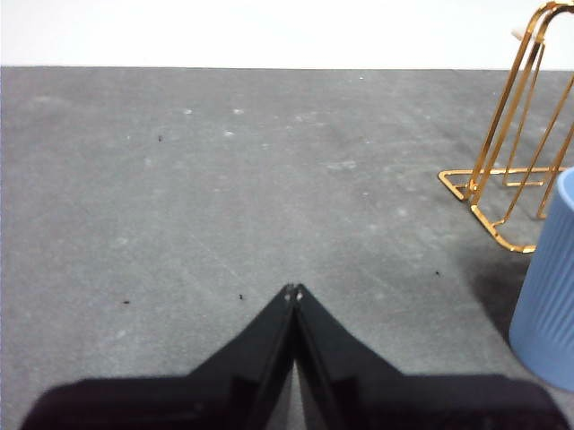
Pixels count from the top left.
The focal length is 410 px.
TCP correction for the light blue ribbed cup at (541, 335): right: 0.135 metres, down: 0.067 metres
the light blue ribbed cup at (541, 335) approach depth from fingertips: 0.070 metres
